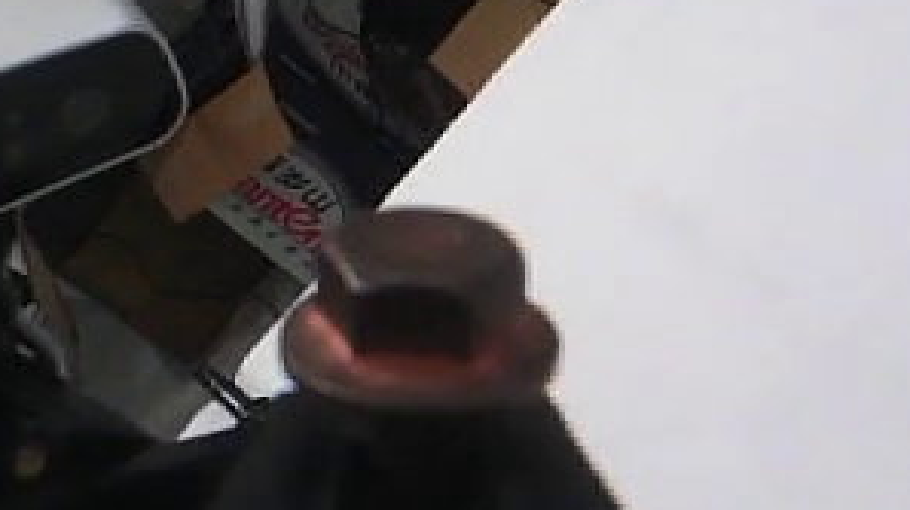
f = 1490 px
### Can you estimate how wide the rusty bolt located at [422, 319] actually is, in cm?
~1.8 cm

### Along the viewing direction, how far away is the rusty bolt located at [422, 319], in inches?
~4.3 in

